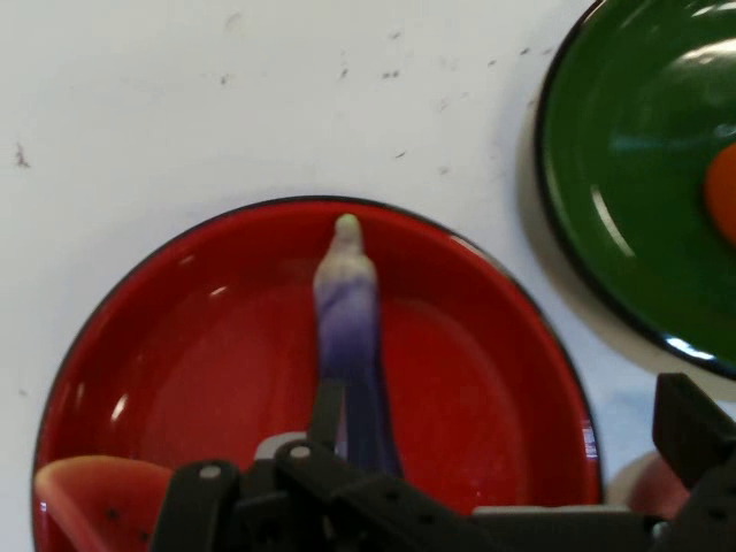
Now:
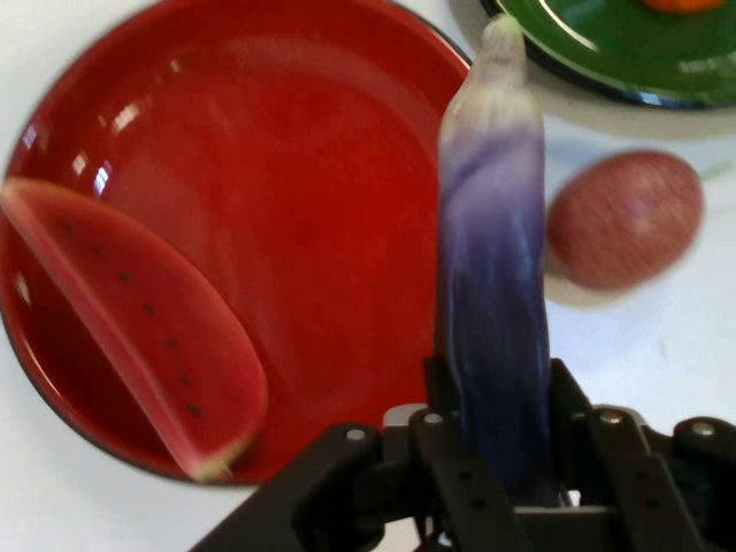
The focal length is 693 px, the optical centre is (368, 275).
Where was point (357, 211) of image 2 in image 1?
[412, 450]
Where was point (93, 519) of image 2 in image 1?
out of view
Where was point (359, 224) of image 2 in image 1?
[413, 466]
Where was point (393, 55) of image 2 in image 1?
[463, 291]
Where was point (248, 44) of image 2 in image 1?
[313, 259]
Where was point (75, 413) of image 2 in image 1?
out of view
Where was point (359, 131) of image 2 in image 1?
[420, 360]
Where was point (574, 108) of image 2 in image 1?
[656, 359]
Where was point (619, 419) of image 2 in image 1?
on the gripper
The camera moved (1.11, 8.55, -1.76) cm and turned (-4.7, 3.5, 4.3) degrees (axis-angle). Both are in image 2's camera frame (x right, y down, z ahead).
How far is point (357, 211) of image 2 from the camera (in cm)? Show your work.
Same point in image 1: (412, 450)
Lens distortion: small
With the camera's turn undone = (412, 450) rotated by (4.7, -3.5, -4.3) degrees = (380, 388)
Shift in y = 388 - 211 = 177 px
Pixels from centre = 388 - 275 = 113 px
Depth = (focal length · move down - pixels from centre · move ahead) / shift = (693 · 8.55 - 113 · (-1.76)) / 177 = (5925.15 - (-198.88)) / 177 = 6124.03 / 177 = 34.6 cm
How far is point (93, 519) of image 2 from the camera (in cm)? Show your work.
Same point in image 1: out of view, so can't triangulate
Estimated depth ≈ 33.0 cm
